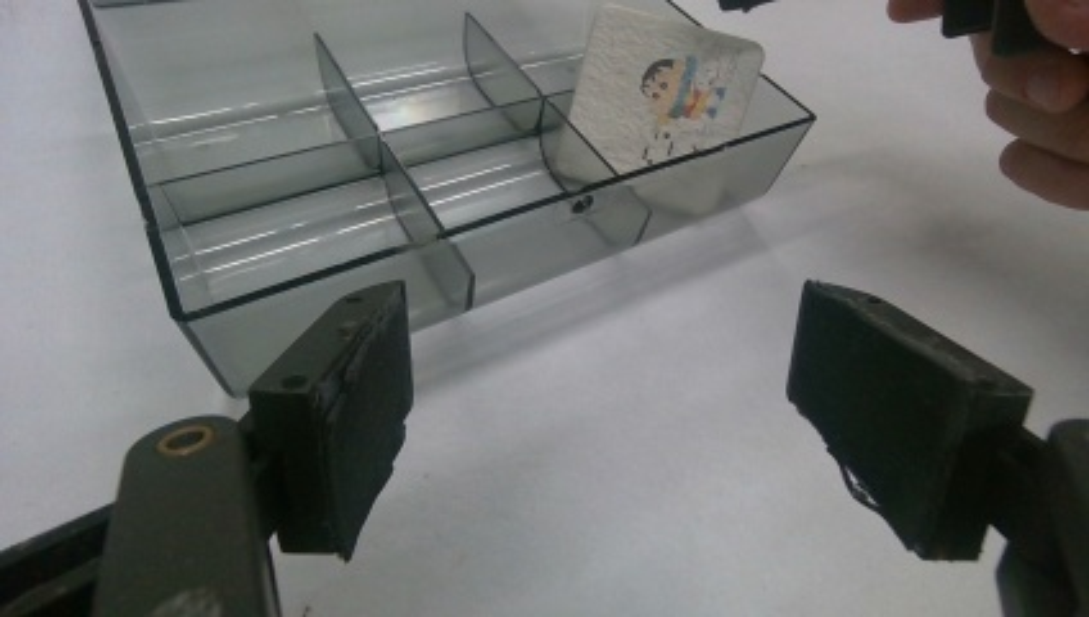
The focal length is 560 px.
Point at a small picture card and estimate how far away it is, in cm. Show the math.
Location: (671, 73)
Edges: (581, 77), (740, 121)
Apparent size = sqrt((740 - 581)^2 + (121 - 77)^2) = 165 px
Actual size: about 5.6 cm
Distance from the camera = focal length * actual size / apparent size = 560 * 5.6 / 165 = 19.0 cm
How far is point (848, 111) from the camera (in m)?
0.268
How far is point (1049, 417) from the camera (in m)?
0.177
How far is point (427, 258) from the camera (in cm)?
12.4
